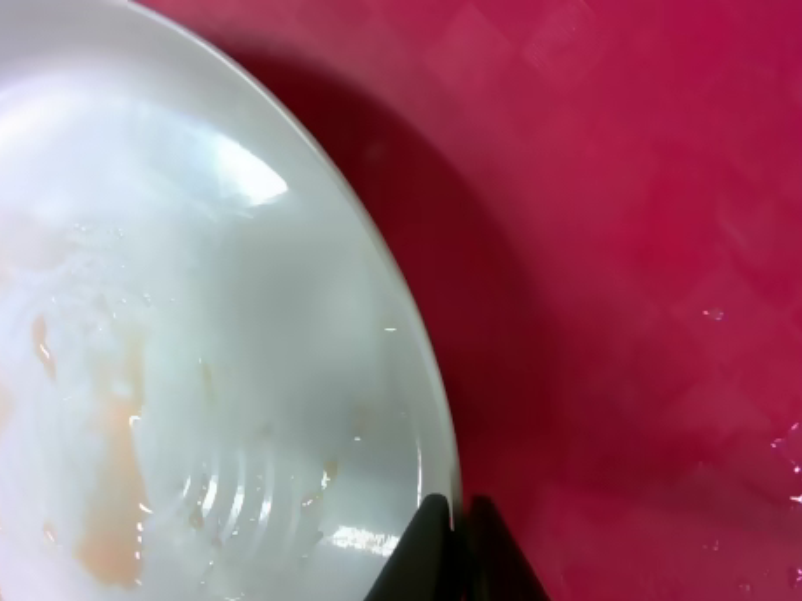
(1) Would moving the gripper 1 centimetre in its pointing direction leave it still before the round white shallow plate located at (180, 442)? True or false?
Solution: true
(2) How far do the fingertips need to slide left or right to match up with the round white shallow plate? Write numbers in words.
Solution: left six centimetres
